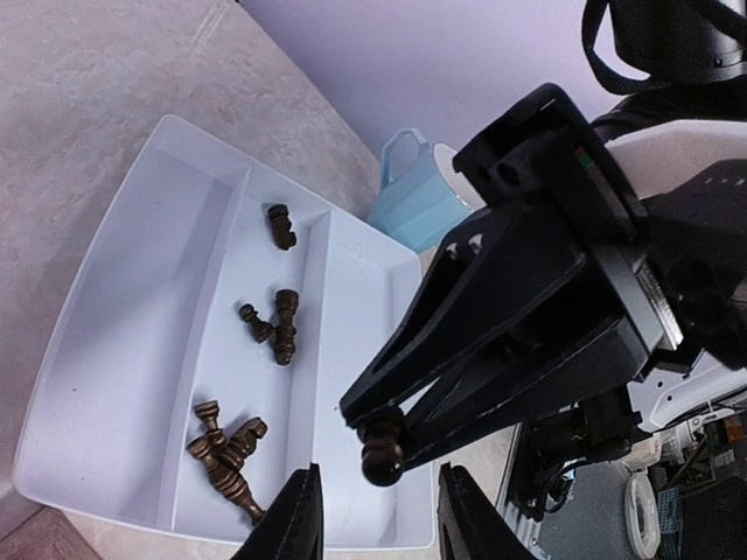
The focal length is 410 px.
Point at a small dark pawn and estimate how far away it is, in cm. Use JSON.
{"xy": [263, 329], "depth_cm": 27.5}
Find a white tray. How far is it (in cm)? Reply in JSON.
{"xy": [152, 341], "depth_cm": 22.5}
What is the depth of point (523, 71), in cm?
45.2
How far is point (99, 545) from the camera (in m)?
0.148
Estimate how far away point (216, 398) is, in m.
0.238
